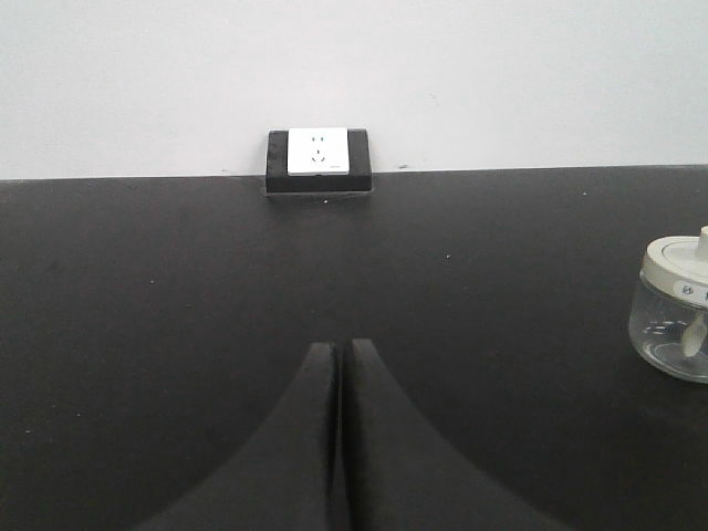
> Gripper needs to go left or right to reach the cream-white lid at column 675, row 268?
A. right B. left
A
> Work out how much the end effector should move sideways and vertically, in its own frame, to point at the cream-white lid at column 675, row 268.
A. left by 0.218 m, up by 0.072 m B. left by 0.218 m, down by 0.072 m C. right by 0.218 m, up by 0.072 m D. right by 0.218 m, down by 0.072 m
D
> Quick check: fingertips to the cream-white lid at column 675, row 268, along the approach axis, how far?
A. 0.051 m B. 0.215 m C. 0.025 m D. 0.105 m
B
